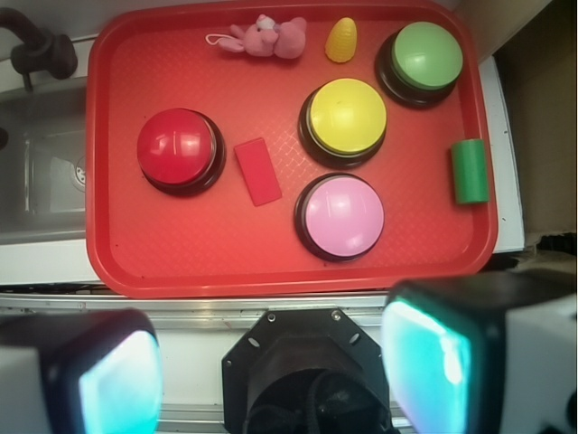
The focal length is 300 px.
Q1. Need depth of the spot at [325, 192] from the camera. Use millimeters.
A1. 273

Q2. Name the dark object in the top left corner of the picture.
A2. A faucet

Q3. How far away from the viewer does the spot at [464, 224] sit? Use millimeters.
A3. 302

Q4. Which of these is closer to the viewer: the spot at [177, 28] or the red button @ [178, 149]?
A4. red button @ [178, 149]

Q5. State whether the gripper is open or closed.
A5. The gripper is open.

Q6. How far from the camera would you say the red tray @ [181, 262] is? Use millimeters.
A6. 296

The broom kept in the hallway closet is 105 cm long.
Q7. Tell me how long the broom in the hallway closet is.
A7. The broom is 105 cm long.

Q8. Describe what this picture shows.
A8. A red tray beside a sink holds four round coloured buttons, a pink plush toy and a few small toy-like objects, with a gripper in the foreground.

